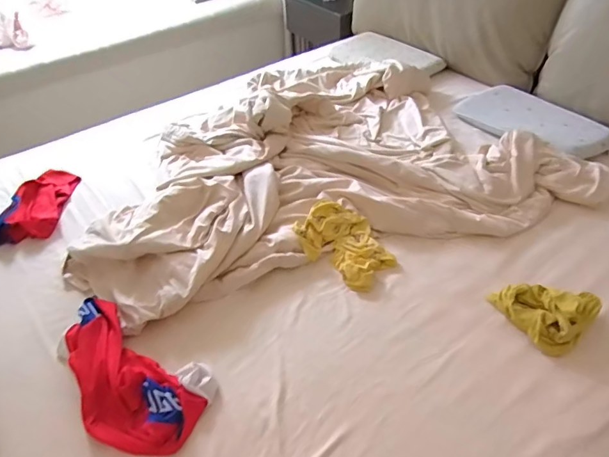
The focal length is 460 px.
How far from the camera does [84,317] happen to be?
1.021m

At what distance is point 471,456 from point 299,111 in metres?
1.247

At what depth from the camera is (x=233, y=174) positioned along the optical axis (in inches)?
53.09

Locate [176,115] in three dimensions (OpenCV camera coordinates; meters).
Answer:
(-0.499, -0.439, 1.773)

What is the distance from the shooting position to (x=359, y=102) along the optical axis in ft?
5.824

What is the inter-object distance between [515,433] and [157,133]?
140.4cm

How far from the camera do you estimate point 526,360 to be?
99.7cm

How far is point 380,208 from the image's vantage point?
49.76 inches

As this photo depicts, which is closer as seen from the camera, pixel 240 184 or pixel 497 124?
pixel 240 184

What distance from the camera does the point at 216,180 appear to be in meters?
1.300

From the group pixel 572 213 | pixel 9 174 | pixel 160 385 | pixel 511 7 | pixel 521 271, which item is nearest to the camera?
pixel 160 385

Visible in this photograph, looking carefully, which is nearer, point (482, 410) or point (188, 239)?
point (482, 410)

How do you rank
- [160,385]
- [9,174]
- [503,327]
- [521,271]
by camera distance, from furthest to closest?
[9,174] → [521,271] → [503,327] → [160,385]

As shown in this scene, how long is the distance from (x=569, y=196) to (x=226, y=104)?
121.1cm

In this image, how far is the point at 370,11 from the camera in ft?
7.160

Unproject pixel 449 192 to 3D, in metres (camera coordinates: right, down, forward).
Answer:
(0.408, -0.100, 1.316)

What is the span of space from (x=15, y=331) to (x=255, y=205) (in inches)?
26.19

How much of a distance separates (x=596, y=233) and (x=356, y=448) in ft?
2.854

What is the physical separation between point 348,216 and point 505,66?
1.019 m

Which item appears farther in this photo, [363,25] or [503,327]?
[363,25]

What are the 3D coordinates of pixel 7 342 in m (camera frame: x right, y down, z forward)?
(-0.708, 0.272, 1.073)

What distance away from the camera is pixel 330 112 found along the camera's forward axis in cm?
169.1

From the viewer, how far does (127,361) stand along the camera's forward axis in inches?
37.75
